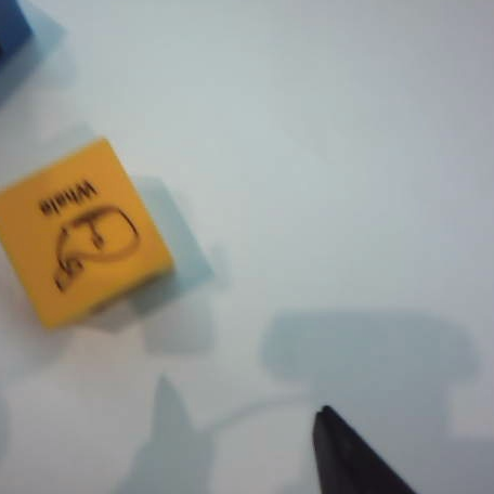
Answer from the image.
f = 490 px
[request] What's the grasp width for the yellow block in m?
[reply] approx. 0.049 m
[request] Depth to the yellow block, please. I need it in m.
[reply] approx. 0.170 m
